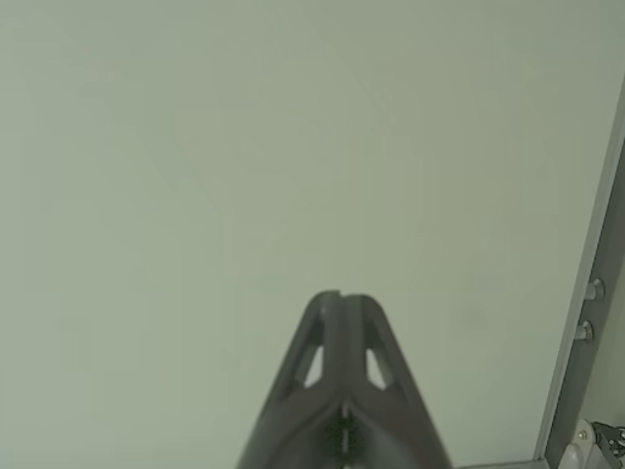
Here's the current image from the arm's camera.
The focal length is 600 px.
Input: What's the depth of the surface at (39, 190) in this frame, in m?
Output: The depth is 0.785m.
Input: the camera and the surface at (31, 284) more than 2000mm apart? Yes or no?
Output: No.
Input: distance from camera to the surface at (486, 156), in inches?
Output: 31.3in, roughly.
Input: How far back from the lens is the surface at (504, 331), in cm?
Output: About 94.5cm from the camera.
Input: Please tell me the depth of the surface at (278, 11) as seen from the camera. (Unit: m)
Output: It's 0.696m away.
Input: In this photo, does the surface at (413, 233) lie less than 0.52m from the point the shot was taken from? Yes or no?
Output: No.
